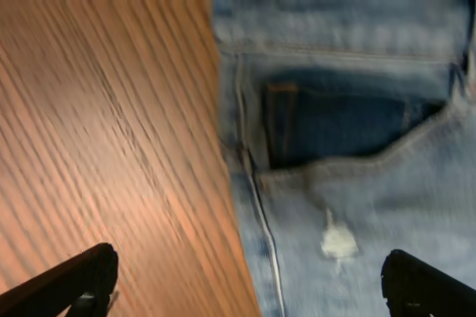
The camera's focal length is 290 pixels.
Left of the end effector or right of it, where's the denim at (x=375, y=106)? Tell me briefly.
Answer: The lateral correction needed for the denim at (x=375, y=106) is to the right.
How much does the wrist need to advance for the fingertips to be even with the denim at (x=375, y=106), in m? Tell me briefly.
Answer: The approach depth from the fingertips to the denim at (x=375, y=106) is about 0.067 m.
